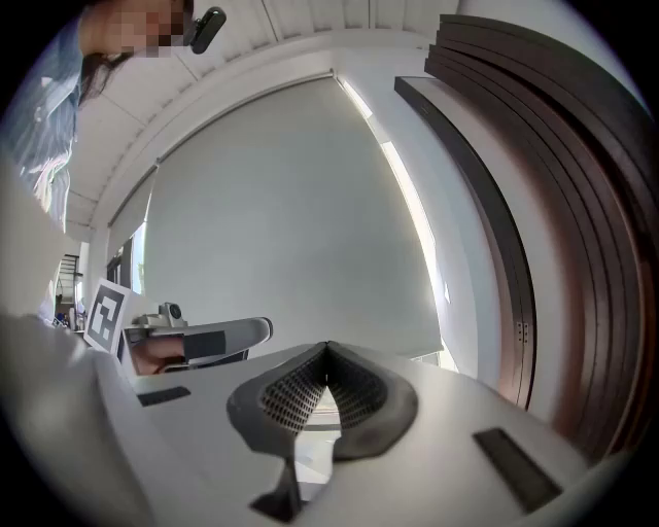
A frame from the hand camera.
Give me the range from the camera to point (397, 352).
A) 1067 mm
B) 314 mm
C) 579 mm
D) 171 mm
C
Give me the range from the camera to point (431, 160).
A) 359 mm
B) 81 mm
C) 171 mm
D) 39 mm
A
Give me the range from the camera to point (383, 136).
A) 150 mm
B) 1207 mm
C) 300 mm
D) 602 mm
D
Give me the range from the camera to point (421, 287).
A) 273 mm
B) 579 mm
B
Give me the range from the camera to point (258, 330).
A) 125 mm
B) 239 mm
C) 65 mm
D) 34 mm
A
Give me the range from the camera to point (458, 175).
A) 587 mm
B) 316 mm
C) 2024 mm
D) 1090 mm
B
